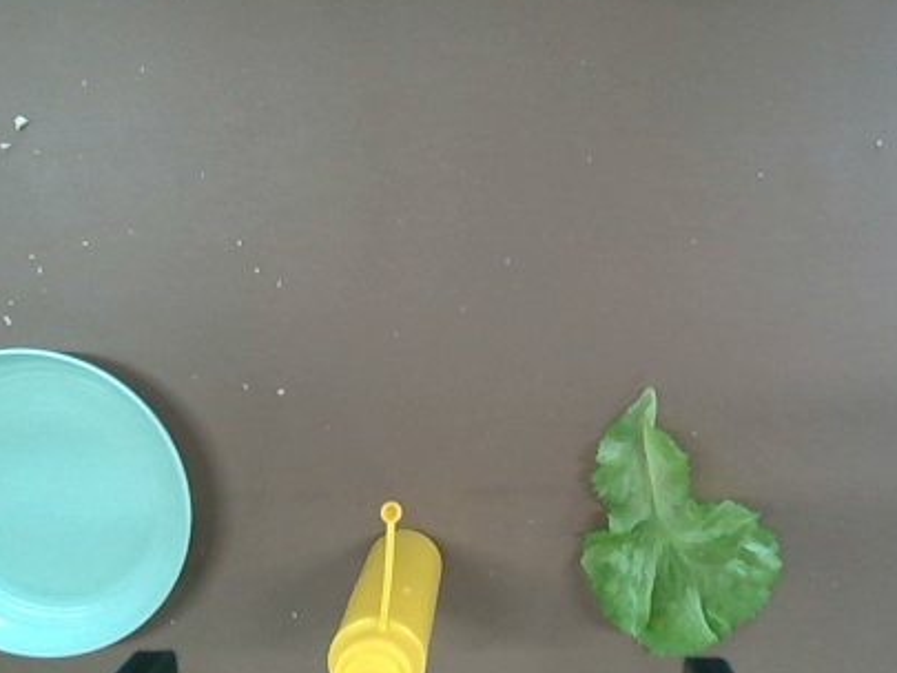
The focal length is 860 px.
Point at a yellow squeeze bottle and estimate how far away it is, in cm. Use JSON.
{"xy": [386, 616], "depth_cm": 41.9}
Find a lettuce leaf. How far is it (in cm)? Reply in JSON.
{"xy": [674, 550], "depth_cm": 54.0}
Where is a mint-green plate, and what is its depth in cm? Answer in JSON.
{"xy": [36, 501], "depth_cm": 54.8}
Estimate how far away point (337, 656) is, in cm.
41.2
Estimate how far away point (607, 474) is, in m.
0.537
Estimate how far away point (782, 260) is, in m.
0.524
